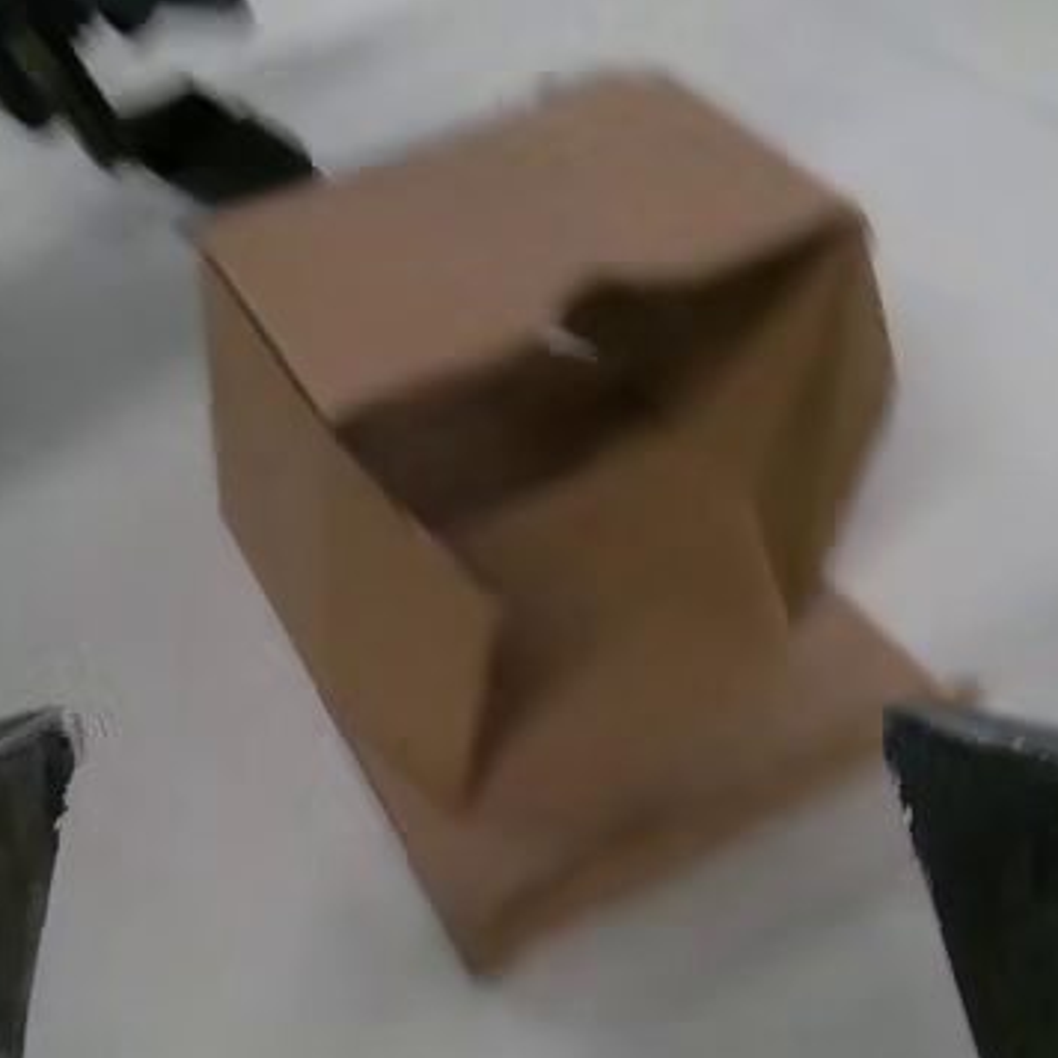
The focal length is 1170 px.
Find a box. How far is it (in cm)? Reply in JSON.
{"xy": [557, 289], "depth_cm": 20.3}
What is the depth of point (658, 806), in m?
0.209
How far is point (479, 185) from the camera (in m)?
0.229
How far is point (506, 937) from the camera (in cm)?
19.9
